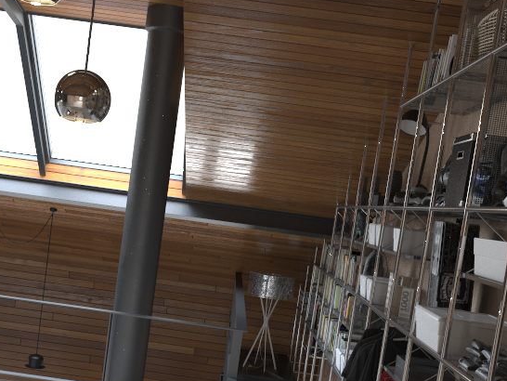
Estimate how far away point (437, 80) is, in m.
4.528
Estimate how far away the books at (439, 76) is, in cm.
438.3
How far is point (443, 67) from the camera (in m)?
4.049
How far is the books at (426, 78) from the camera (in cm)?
455.9
